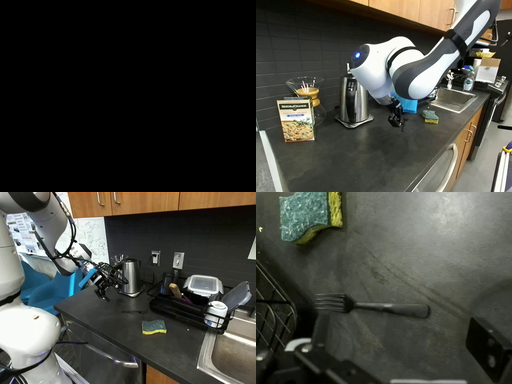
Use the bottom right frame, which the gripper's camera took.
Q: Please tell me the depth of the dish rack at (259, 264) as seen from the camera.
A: 38.0 cm
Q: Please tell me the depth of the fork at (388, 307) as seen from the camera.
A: 29.5 cm
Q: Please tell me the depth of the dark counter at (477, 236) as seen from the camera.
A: 24.0 cm
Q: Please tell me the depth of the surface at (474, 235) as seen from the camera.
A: 24.2 cm
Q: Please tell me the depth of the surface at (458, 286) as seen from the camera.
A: 25.0 cm
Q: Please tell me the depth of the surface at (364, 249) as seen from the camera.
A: 31.6 cm
